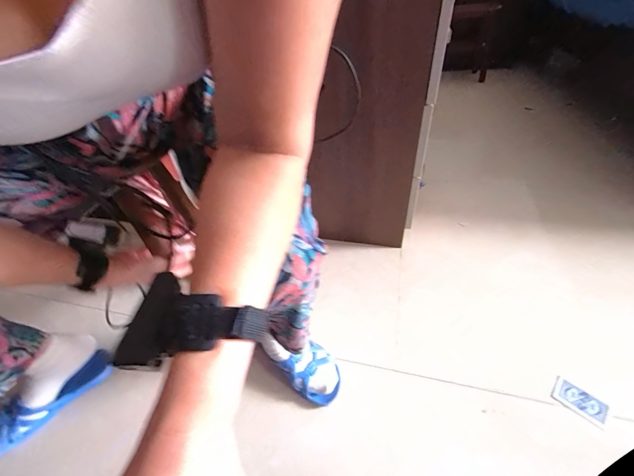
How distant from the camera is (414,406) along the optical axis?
0.58 m

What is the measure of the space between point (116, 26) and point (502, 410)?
77.0 centimetres

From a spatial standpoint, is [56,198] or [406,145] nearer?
[56,198]

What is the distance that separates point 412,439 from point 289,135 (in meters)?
0.61

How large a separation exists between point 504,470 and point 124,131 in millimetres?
791

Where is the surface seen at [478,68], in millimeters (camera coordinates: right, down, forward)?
(1039, -1091, 1825)

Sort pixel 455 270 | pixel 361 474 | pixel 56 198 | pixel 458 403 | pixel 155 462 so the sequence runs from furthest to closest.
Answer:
pixel 455 270 → pixel 458 403 → pixel 361 474 → pixel 56 198 → pixel 155 462

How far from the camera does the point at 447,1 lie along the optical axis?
488 mm

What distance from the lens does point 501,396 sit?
1.885 ft

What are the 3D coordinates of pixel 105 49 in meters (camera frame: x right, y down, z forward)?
(-0.113, -0.101, 0.152)

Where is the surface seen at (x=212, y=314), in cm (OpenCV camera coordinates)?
(-6.8, 5.0, 18.4)

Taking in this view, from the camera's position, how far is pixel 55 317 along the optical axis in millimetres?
863

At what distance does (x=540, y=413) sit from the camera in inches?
21.65

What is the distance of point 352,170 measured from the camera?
0.78 m

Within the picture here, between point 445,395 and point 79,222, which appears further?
point 445,395

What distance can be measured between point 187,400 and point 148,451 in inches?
1.38

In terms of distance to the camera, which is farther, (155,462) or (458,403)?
(458,403)

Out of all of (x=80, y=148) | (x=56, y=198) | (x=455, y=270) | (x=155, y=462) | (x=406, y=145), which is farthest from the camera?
(x=455, y=270)

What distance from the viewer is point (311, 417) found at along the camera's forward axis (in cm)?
57.6

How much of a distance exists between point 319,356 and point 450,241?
1.911 ft

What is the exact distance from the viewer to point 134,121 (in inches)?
12.57

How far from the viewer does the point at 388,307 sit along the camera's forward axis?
0.76m

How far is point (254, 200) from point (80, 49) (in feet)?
0.40
